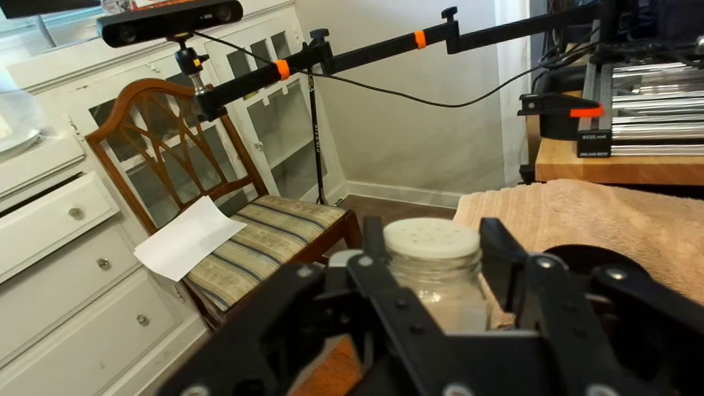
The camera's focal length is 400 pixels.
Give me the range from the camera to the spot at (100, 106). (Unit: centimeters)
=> 120.9 centimeters.
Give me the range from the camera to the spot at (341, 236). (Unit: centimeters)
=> 125.4 centimeters.
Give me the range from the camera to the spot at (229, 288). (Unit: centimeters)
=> 106.0 centimeters.
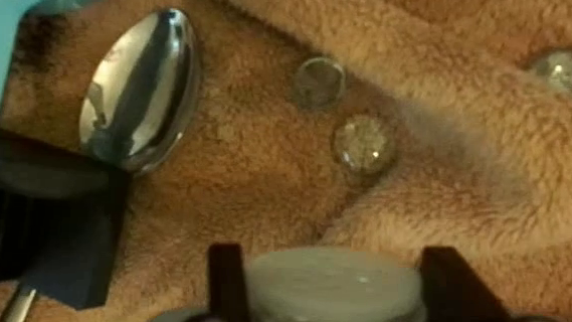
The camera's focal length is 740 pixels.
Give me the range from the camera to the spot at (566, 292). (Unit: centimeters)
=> 25.1 centimeters.
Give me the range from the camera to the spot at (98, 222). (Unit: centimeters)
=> 21.6 centimeters.
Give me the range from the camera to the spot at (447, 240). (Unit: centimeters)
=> 23.7 centimeters.
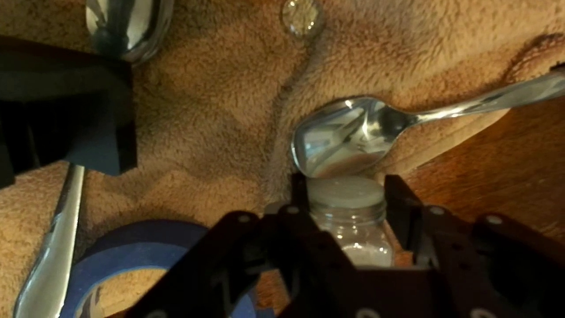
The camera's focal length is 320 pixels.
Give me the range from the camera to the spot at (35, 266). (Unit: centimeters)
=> 16.1 centimeters.
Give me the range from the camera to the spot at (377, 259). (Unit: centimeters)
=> 14.8 centimeters.
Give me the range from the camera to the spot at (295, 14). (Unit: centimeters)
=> 15.7 centimeters.
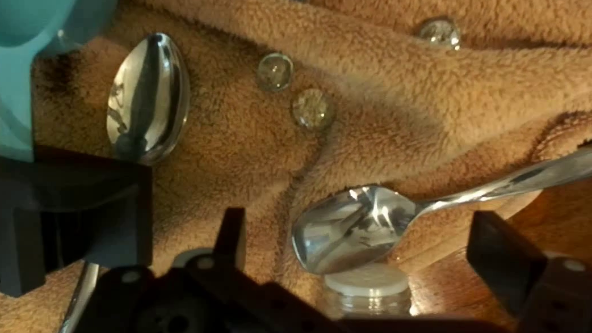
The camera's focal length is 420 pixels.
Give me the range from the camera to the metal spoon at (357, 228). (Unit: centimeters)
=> 19.1 centimeters.
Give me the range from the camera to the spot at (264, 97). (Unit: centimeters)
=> 20.8 centimeters.
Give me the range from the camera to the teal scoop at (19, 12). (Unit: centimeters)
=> 16.4 centimeters.
